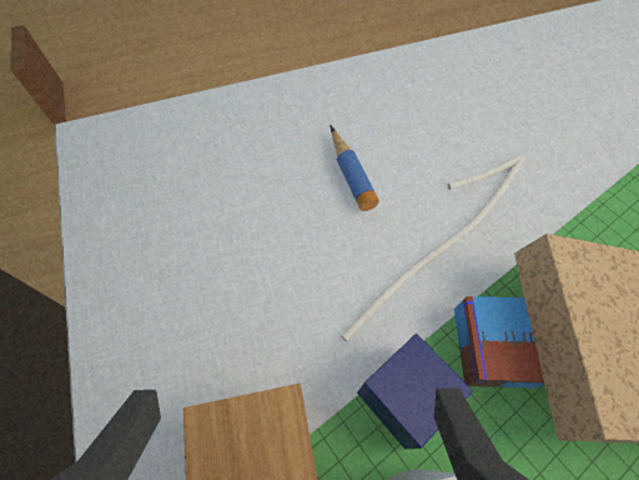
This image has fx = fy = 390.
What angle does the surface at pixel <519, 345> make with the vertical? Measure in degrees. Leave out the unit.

90

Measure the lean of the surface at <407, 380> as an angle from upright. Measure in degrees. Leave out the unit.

90

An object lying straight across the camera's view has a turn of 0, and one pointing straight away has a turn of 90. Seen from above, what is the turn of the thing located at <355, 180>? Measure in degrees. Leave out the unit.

70

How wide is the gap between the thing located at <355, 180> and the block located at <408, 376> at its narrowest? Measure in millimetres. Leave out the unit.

113

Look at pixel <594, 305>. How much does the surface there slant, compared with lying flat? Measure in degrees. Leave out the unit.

15

